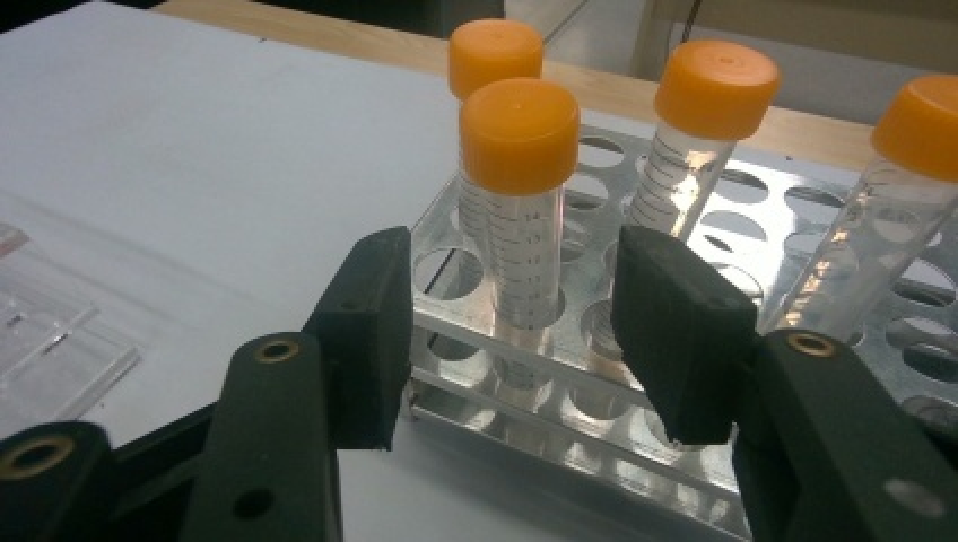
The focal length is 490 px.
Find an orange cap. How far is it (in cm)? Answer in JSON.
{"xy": [520, 111], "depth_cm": 8.2}
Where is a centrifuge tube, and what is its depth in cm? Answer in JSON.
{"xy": [902, 197], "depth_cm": 9.1}
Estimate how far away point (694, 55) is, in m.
0.095
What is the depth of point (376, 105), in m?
0.333
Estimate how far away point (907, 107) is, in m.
0.087
